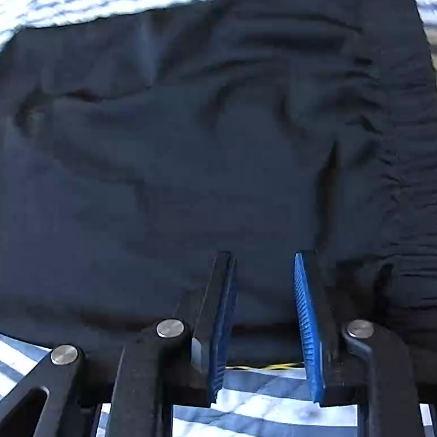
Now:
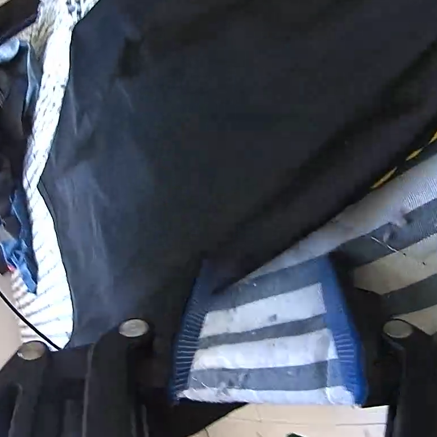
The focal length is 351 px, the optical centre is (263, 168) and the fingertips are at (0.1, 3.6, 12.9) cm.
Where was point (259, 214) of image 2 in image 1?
[21, 308]
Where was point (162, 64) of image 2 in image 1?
[36, 153]
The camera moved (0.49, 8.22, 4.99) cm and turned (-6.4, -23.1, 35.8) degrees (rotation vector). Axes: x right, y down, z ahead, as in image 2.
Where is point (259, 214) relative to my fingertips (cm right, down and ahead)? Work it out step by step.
Same point in image 1: (21, 308)
Lens distortion: too large to triangulate
Depth by eye ≈ 13.8 cm
Right of the camera = (x − centre x) × depth / focal length = (259 − 263) × 13.8 / 351 = -0.2 cm
Down from the camera = (y − centre y) × depth / focal length = (214 − 168) × 13.8 / 351 = 1.8 cm
Offset = (right, down, depth) − fingertips = (-0.2, 1.8, 13.8) − (0.1, 3.6, 12.9) = (-0.3, -1.8, 0.9) cm
Between the fingers? maybe
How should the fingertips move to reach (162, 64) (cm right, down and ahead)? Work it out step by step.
Same point in image 1: (36, 153)
Lens distortion: too large to triangulate
Depth by eye ≈ 17.9 cm
Right of the camera ≈ -5.5 cm
Down from the camera ≈ -5.6 cm
Offset = (right, down, depth) − fingertips = (-5.5, -5.6, 17.9) − (0.1, 3.6, 12.9) = (-5.6, -9.2, 5.0) cm
Between the fingers? no
